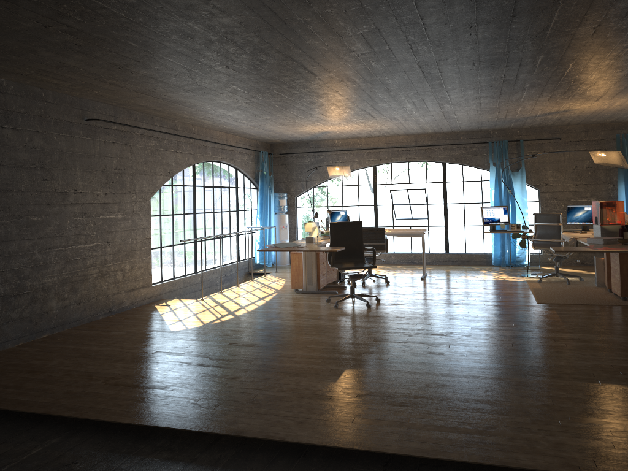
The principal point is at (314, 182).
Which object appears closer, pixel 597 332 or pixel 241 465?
pixel 241 465

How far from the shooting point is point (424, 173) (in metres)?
23.2

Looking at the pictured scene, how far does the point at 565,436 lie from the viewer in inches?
113

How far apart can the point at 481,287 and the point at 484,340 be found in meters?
2.95

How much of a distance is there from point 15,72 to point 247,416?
366cm

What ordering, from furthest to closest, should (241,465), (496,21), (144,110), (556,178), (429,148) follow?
(429,148) → (556,178) → (144,110) → (496,21) → (241,465)

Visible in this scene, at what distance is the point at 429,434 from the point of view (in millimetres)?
2958

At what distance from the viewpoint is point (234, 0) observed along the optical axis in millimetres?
3266

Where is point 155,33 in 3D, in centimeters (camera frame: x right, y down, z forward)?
(-113, -106, 386)

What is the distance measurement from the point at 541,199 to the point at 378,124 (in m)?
3.42

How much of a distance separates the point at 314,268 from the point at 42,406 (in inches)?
173

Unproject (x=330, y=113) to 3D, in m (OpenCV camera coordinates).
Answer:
(0.23, -0.98, 7.66)

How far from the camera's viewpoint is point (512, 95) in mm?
6629

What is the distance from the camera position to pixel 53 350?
4.91 metres

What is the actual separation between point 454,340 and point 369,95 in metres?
2.93

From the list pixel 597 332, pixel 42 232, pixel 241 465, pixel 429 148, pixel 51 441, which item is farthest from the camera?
pixel 429 148

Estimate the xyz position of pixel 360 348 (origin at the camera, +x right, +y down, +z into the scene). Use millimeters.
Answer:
(407, 1437, 4694)

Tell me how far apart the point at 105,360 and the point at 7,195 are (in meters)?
1.85

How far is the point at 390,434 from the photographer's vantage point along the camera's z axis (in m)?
2.97

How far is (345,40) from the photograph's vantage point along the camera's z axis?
4145 mm

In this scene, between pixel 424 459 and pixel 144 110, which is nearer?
pixel 424 459

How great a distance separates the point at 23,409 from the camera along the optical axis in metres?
3.49

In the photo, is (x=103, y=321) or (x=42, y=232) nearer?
(x=42, y=232)
